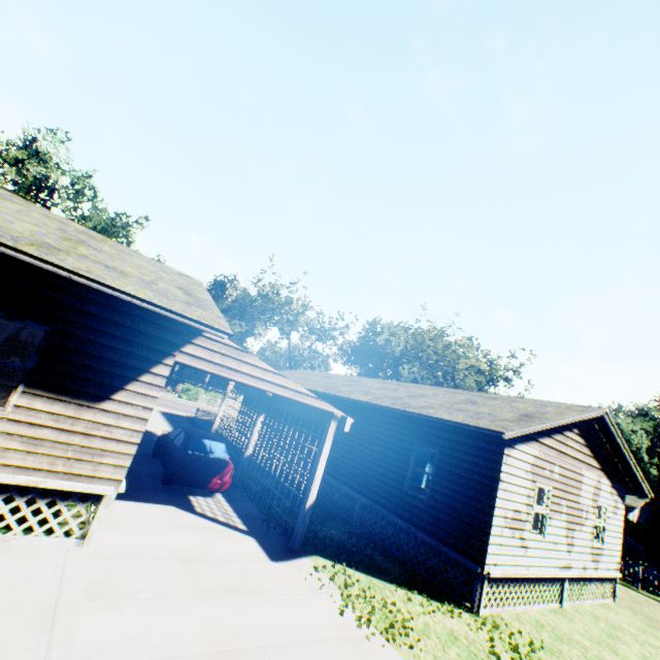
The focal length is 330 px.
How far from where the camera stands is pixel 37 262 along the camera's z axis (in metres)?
4.92

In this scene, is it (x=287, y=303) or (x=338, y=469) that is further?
(x=287, y=303)

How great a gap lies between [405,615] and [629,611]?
480 inches

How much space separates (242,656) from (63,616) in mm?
2516

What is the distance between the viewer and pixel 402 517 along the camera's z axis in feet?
35.9

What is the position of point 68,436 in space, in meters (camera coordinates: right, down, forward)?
(-4.76, 1.94, 6.00)

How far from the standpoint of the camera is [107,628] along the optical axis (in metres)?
4.51

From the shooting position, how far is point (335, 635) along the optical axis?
585cm

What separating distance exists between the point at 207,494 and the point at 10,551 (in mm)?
5836

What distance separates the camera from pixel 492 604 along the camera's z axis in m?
9.29

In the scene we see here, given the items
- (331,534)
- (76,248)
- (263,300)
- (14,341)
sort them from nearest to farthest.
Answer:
(76,248)
(331,534)
(14,341)
(263,300)

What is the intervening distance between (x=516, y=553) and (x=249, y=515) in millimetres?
7850

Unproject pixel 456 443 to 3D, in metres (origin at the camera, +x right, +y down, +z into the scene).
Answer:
(3.99, 3.60, 10.43)

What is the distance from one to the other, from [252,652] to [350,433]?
32.3 feet

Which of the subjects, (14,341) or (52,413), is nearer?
(52,413)

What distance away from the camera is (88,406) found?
6180mm

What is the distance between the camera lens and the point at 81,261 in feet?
19.4

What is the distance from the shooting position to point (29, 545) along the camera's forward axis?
5676 mm

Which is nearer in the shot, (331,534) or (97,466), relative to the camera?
(97,466)

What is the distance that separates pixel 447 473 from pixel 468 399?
4086 mm

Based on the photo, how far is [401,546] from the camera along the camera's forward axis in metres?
11.9

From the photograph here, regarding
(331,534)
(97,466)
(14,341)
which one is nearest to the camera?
(97,466)

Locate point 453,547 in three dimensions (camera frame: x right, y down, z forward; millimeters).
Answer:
(3483, 6136, 9328)
